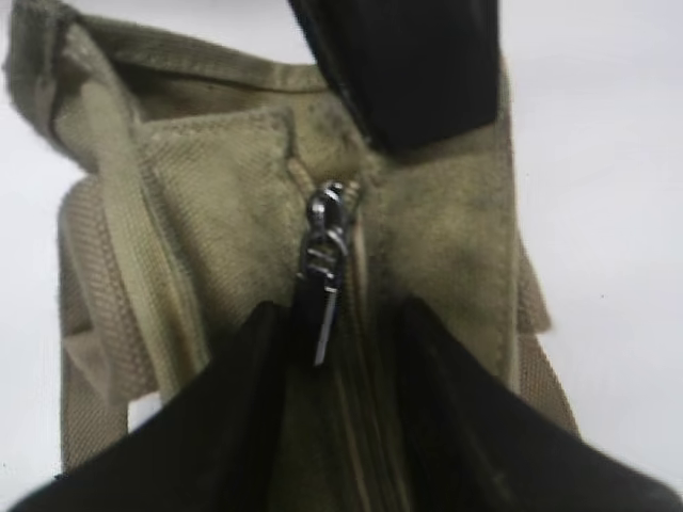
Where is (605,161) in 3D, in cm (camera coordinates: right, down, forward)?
(15.8, -4.5, 31.8)

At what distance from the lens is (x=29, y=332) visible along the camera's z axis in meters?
0.265

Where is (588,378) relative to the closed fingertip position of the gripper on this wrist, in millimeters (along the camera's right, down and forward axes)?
(132, 50, 161)

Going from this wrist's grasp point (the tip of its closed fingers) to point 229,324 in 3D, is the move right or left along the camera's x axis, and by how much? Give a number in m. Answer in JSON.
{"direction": "left", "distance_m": 0.024}

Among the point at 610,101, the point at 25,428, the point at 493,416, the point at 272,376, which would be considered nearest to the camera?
the point at 493,416

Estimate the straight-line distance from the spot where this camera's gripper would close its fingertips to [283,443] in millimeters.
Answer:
25

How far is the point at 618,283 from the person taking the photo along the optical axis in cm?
29.9

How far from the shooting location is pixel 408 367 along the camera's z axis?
0.339 ft

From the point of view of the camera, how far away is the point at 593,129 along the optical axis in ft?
1.059

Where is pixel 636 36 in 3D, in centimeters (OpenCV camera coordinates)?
(18.9, -13.0, 34.2)

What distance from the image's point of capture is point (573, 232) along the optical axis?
0.304 meters

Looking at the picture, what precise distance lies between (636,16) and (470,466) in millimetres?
374

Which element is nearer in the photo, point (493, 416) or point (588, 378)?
point (493, 416)

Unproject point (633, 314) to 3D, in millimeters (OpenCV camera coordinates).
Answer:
(162, 43, 296)

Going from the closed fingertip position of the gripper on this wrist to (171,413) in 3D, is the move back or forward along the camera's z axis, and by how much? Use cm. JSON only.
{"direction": "back", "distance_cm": 4.5}

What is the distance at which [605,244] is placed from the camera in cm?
30.4

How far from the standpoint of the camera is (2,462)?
25.0 centimetres

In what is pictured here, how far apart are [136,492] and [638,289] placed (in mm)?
309

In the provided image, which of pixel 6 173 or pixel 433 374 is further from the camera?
pixel 6 173

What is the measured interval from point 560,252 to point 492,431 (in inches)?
9.90

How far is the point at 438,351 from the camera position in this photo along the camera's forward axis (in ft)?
0.307

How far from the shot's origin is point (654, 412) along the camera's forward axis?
28.3 centimetres

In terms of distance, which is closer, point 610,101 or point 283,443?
point 283,443

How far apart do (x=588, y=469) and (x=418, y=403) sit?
0.121 feet

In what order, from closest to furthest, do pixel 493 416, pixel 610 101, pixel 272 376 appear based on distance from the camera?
pixel 493 416 < pixel 272 376 < pixel 610 101

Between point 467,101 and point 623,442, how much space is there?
26.3 centimetres

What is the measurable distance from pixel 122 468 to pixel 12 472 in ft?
0.801
